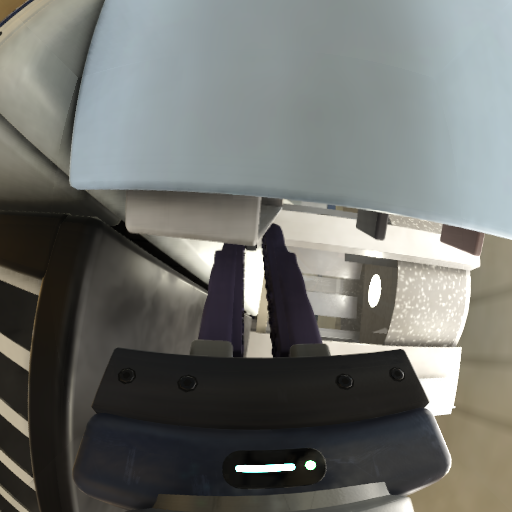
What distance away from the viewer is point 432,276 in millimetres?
1591

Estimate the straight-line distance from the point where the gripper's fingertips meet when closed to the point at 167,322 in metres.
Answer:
0.089

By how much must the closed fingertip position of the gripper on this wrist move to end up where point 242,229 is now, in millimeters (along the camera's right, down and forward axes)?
(-2, 6, -93)

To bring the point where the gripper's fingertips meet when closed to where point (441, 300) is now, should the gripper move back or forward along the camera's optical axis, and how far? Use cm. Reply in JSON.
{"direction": "forward", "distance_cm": 138.7}

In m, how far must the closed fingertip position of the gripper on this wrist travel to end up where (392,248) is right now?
1.639

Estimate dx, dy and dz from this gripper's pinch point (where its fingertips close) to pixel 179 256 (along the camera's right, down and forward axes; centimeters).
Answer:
(-5.4, 1.4, 1.8)

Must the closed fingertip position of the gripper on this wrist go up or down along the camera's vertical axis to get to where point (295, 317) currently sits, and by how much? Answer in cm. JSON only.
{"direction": "down", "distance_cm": 3.5}

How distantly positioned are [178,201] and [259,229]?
30mm

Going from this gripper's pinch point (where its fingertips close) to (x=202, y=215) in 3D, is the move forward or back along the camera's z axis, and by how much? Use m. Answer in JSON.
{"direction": "back", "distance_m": 0.092}

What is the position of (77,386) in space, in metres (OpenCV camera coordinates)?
(-0.076, 0.056, 0.085)

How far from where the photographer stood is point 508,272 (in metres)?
1.628

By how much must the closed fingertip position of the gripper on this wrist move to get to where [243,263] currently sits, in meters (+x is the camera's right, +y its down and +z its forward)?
(-0.004, 0.017, -0.044)

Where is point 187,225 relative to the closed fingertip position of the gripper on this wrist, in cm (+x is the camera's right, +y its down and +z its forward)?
(-1.9, 0.4, -9.1)

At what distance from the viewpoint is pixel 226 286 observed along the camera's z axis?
0.103 m

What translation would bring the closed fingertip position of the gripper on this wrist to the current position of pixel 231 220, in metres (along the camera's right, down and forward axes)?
(-0.005, 0.003, -0.093)

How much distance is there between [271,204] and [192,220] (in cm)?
18.7

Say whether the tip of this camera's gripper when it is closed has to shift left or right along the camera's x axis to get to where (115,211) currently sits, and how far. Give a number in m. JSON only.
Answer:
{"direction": "left", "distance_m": 0.064}

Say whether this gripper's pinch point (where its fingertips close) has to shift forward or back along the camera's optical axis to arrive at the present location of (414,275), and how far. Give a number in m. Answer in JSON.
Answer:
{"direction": "forward", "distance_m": 1.439}

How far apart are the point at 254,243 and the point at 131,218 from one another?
0.136 ft

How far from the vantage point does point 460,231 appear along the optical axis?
5.76 inches
